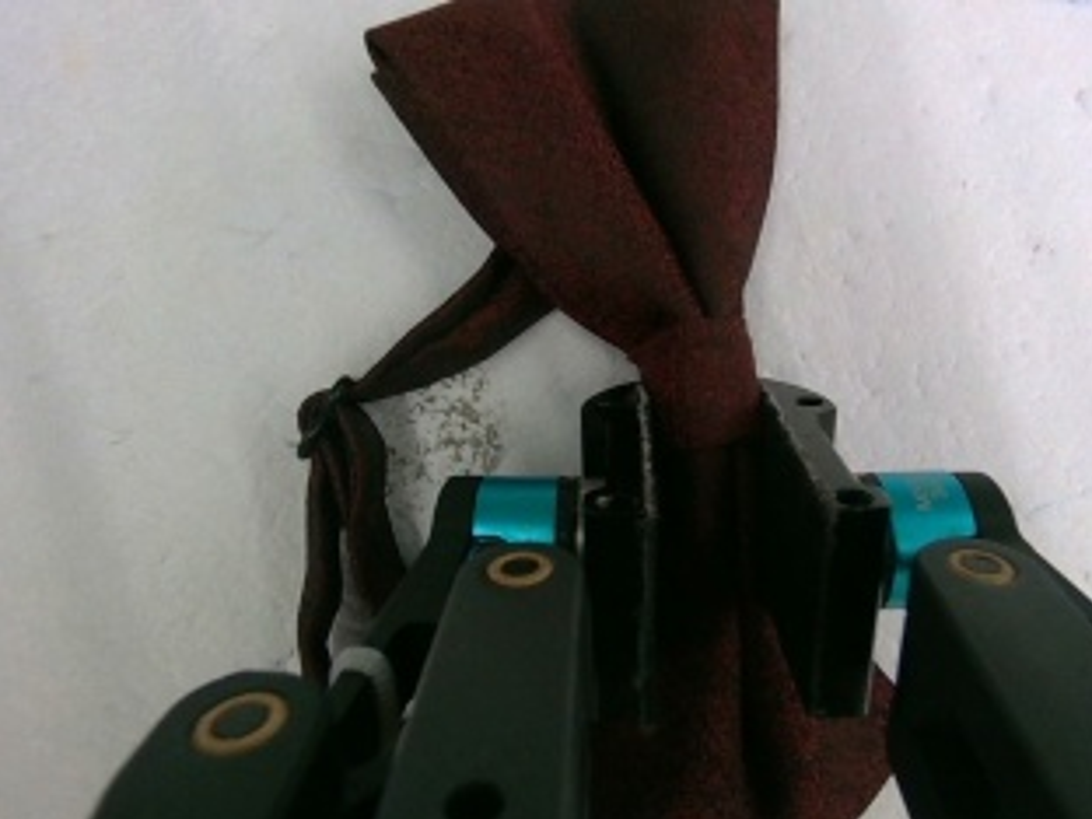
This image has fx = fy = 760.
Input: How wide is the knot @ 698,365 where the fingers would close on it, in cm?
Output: 1.3
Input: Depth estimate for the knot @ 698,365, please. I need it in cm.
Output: 8.8
